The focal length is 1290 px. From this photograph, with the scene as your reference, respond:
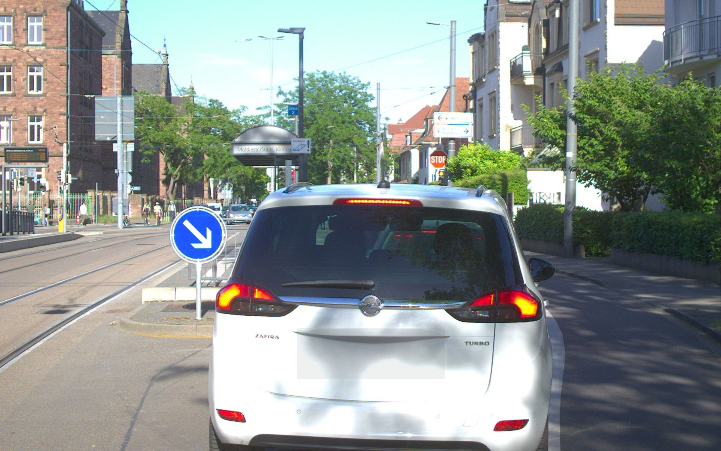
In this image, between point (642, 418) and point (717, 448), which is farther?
point (642, 418)

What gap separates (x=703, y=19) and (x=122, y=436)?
108 ft

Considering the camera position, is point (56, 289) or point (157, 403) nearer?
point (157, 403)

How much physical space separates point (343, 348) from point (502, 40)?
65.2 metres

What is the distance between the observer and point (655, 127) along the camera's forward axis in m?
29.9

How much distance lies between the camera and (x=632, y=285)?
80.5 feet

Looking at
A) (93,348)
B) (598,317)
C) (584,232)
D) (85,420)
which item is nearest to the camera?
(85,420)

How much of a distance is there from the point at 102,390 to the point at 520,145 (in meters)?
57.6

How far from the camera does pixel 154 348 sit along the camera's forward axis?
1336 centimetres

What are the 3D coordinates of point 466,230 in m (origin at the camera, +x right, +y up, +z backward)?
(0.54, -0.05, -6.43)

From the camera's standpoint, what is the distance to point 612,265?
30232 millimetres

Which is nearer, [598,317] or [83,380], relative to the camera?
[83,380]

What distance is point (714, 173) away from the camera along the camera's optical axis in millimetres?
30464

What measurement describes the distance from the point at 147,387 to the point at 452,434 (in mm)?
4985

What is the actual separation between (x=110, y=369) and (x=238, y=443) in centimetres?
475

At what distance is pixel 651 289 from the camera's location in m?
23.5

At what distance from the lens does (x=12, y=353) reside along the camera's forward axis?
42.7ft

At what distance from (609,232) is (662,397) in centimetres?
2371

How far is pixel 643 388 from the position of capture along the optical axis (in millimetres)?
11189

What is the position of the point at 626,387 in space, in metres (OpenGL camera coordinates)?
(2.33, -1.44, -11.17)

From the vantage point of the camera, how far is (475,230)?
641 centimetres

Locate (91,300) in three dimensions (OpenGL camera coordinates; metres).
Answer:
(-4.18, -1.23, -20.13)

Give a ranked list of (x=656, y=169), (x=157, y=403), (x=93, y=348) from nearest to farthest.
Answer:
(x=157, y=403) < (x=93, y=348) < (x=656, y=169)
